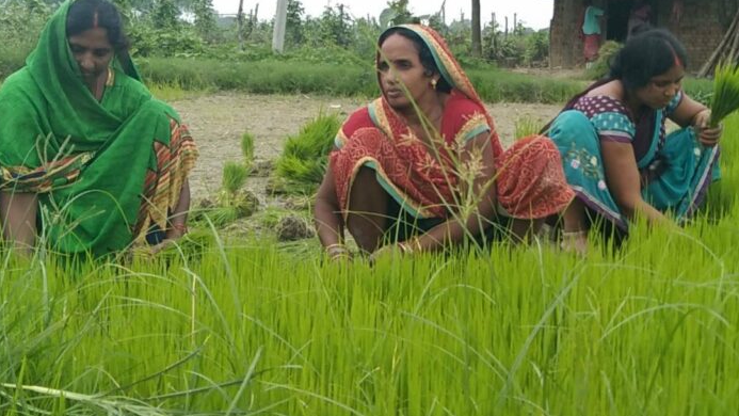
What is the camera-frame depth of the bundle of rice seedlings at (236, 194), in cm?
385.4
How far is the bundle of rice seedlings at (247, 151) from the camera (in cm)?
474.0
